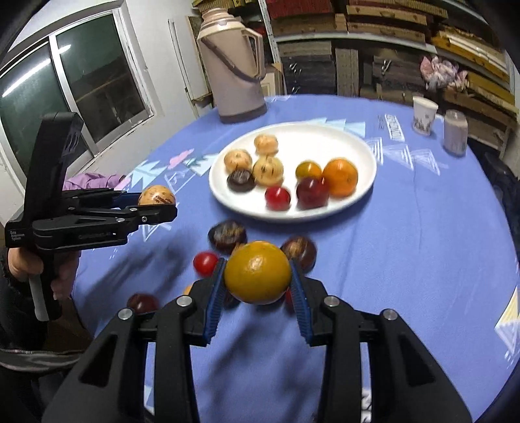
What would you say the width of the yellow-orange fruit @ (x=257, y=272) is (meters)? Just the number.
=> 0.037
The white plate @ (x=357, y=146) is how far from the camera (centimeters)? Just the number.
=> 28.9
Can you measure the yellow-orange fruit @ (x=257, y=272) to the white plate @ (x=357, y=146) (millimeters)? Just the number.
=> 289
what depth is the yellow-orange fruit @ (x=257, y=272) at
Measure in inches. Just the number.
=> 4.0
